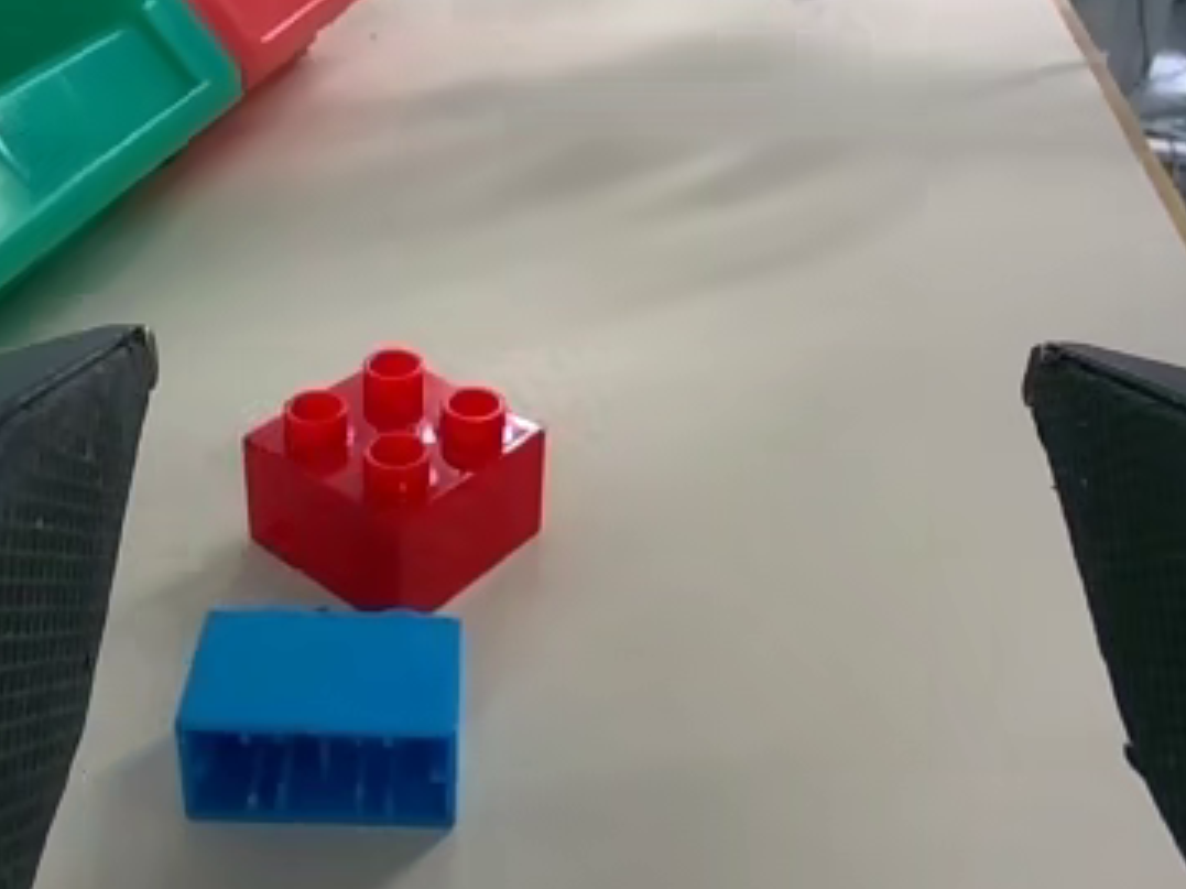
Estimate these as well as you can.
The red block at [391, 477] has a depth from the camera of 179 millimeters.
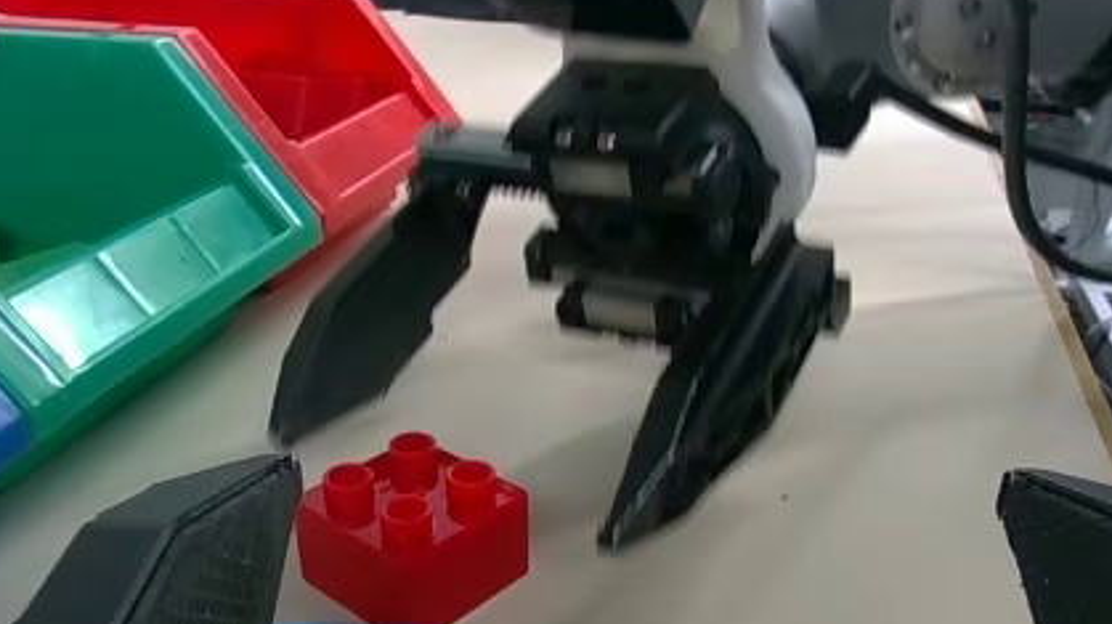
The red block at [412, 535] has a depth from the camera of 185 millimeters.
